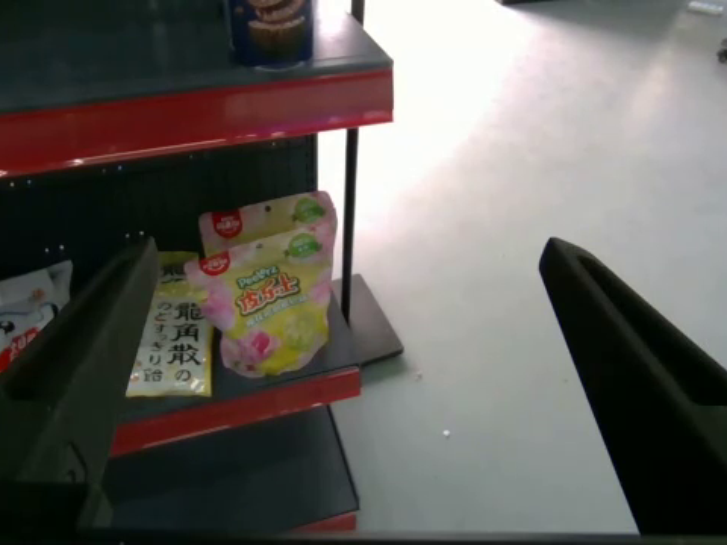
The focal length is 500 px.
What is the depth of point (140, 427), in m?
0.64
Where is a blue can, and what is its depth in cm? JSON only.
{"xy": [271, 23], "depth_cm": 34.6}
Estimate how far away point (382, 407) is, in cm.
127.4
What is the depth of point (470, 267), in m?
1.64
